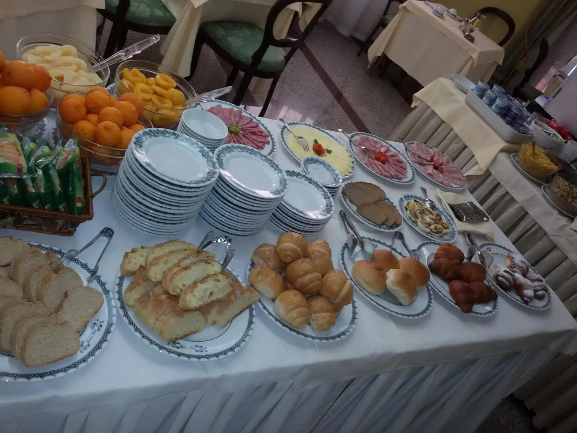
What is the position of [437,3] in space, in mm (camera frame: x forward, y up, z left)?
(4824, 2461, -1715)

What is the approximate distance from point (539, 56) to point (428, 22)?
1581 mm

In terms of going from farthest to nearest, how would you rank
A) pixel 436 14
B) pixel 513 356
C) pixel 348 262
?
1. pixel 436 14
2. pixel 513 356
3. pixel 348 262

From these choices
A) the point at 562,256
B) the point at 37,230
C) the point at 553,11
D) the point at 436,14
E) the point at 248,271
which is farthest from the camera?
the point at 553,11

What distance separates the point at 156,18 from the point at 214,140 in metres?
1.49

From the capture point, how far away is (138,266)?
708 millimetres

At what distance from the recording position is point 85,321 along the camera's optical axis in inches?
23.7

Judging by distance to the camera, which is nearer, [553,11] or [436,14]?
[436,14]

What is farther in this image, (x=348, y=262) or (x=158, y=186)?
(x=348, y=262)

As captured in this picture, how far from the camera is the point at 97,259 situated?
72 centimetres

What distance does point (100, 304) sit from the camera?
0.63 meters

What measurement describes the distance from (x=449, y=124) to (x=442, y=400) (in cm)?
146

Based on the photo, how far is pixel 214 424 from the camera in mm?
869

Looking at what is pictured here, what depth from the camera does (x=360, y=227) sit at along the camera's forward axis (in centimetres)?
114

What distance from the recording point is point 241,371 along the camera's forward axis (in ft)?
2.32

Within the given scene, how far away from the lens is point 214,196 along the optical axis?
34.3 inches

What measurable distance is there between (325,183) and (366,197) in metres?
0.14

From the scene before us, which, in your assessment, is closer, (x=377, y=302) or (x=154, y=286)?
(x=154, y=286)

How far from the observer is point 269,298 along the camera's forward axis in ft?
2.68

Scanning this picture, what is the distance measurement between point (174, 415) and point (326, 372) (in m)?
0.30

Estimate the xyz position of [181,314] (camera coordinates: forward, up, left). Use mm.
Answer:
(654, -154, 167)

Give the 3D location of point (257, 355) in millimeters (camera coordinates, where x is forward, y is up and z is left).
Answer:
(738, -245, 54)

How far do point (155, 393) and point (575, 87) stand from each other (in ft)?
10.8
